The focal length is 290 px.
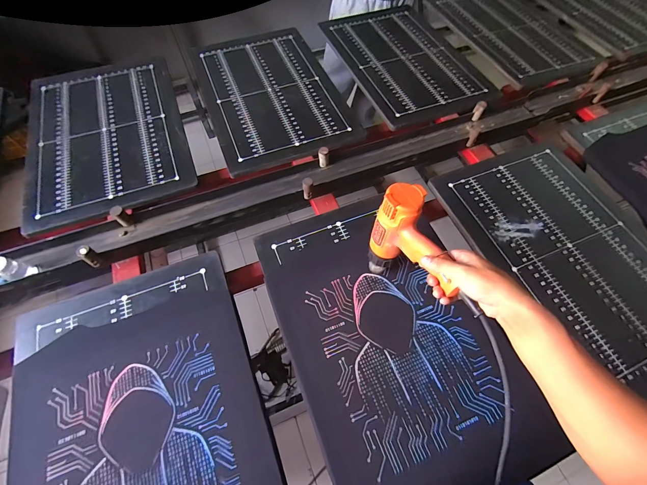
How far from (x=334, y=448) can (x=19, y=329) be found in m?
0.651

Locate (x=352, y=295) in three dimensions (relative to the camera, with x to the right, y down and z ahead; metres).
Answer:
(0.062, 0.113, 0.621)

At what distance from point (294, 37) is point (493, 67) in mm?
728

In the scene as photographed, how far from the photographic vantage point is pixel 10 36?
1512 millimetres

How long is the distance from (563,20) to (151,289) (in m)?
1.806

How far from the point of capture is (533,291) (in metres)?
0.644

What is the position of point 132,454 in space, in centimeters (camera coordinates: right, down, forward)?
(-31.5, 35.1, 48.5)

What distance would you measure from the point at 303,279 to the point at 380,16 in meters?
1.152

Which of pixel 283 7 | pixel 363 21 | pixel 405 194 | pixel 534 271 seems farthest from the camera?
pixel 283 7

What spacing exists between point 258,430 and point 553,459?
487mm

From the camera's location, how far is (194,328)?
0.585 metres

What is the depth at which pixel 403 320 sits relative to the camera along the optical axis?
1.960 feet

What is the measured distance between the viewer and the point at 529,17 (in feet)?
4.007

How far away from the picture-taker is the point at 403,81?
3.333ft

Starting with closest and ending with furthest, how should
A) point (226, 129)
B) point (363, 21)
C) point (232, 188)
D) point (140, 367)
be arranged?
point (140, 367) < point (232, 188) < point (226, 129) < point (363, 21)

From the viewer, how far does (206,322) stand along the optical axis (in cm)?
58.7

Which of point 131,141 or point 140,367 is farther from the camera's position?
point 131,141

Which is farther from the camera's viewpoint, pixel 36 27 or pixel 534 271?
pixel 36 27

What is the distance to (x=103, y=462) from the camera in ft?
1.588

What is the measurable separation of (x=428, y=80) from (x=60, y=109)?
1.152 metres

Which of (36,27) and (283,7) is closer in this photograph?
(36,27)

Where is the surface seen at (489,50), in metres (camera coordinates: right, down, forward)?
(0.606, -0.701, 1.069)

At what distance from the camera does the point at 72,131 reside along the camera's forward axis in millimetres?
844
